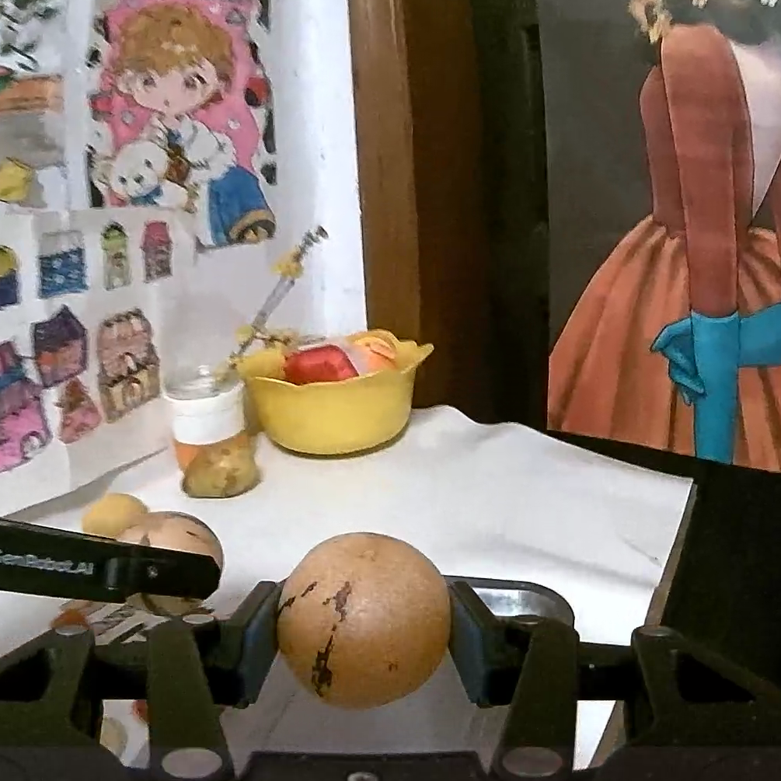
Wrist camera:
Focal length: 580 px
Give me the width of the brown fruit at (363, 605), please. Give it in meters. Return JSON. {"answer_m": 0.037}
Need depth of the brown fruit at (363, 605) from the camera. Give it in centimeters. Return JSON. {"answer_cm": 11.7}
